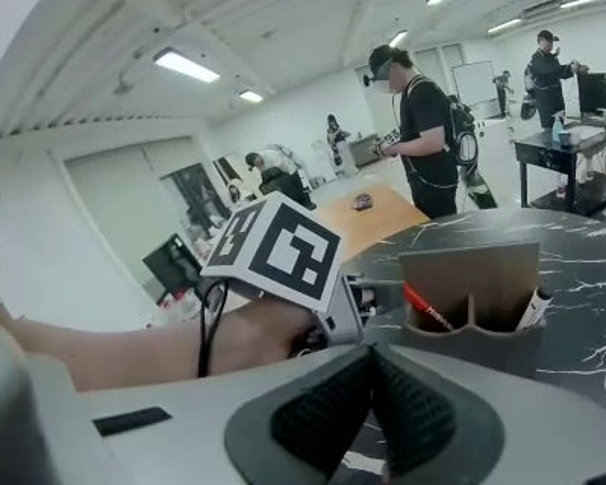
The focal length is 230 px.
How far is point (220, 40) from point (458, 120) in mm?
3052

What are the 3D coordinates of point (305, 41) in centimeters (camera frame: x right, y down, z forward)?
(-18.2, -350.7, 331.8)

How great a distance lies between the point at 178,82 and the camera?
3238 mm

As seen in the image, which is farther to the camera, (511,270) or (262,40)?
(262,40)

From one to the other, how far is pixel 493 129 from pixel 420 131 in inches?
134.09

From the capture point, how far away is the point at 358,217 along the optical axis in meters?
1.63

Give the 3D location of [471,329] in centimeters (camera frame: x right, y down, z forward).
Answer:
(19.3, 10.9, 21.4)

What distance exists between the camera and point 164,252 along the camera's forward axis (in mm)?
2863

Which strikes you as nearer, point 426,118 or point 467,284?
point 467,284

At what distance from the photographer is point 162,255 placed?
2.84 meters

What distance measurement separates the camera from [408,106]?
1.05 m

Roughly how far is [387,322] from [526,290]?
0.26 meters

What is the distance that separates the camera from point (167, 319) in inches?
104.72

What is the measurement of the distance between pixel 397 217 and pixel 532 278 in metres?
1.22

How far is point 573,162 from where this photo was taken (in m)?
0.71

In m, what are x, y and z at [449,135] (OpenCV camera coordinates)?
(0.794, -0.616, 1.032)

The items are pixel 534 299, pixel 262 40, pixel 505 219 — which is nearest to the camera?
pixel 534 299

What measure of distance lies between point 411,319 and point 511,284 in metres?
0.14

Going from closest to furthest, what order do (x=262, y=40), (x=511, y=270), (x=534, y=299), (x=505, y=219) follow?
(x=534, y=299) < (x=511, y=270) < (x=505, y=219) < (x=262, y=40)

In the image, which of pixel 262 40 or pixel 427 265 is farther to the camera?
pixel 262 40

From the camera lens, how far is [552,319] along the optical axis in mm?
210

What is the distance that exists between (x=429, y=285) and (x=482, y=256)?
3.13 inches

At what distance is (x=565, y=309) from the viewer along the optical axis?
7.93 inches
